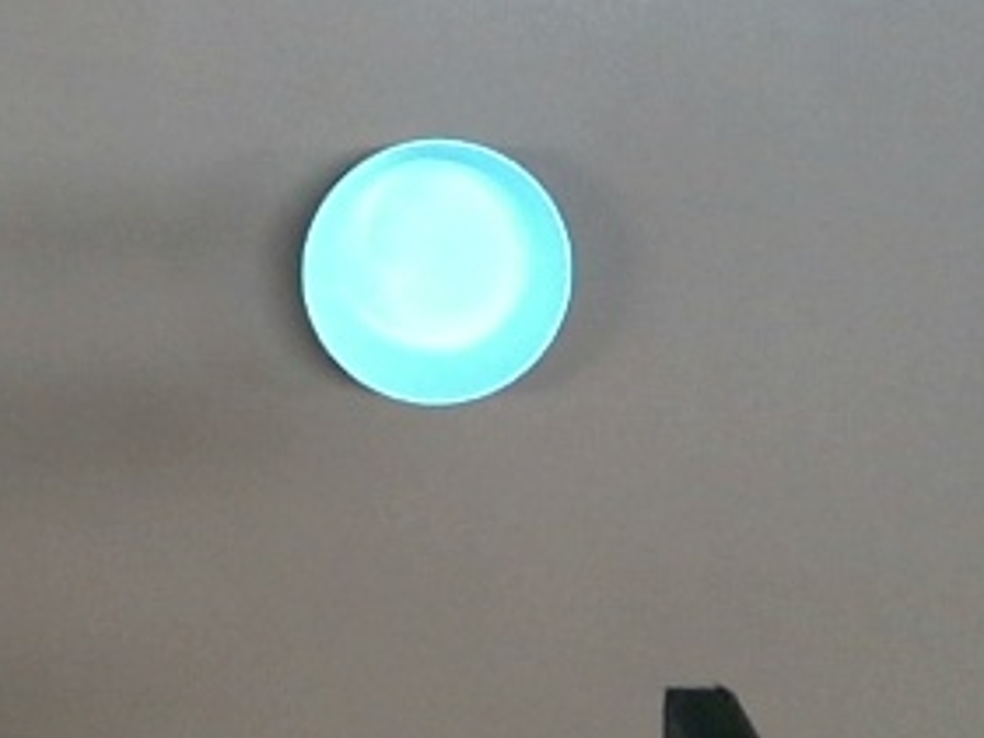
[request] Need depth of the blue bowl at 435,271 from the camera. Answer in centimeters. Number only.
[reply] 63.1
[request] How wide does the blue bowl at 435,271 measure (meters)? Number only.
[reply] 0.123
